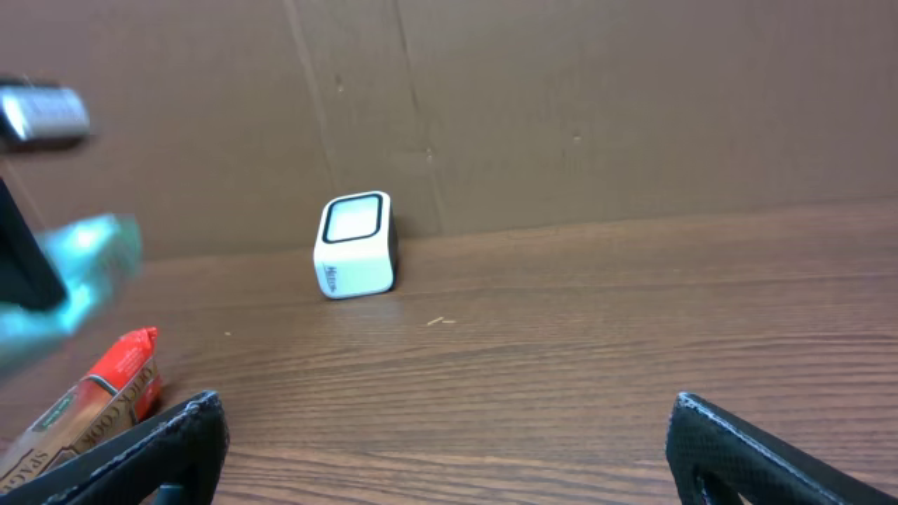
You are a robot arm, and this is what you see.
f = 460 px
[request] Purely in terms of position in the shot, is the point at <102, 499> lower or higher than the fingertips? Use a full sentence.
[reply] The point at <102, 499> is lower in the shot.
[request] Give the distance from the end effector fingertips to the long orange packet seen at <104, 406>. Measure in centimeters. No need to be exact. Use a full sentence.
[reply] The long orange packet seen at <104, 406> sits 39 centimeters from the gripper's fingertips.
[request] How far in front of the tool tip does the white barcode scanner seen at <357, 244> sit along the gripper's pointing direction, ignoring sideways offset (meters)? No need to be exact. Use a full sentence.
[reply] For the fingertips to be even with the white barcode scanner seen at <357, 244>, the arm must advance 0.41 meters.
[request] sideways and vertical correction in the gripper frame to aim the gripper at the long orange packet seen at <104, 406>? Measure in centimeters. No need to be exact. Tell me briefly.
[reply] You'd move 27 centimeters left and 19 centimeters down.
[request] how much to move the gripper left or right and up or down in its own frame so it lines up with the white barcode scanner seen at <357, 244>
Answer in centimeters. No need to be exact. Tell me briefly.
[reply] Move the gripper 10 centimeters left and 14 centimeters down.
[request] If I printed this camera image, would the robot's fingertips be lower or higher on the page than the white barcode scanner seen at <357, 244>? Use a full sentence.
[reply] The robot's fingertips are lower in the camera image.
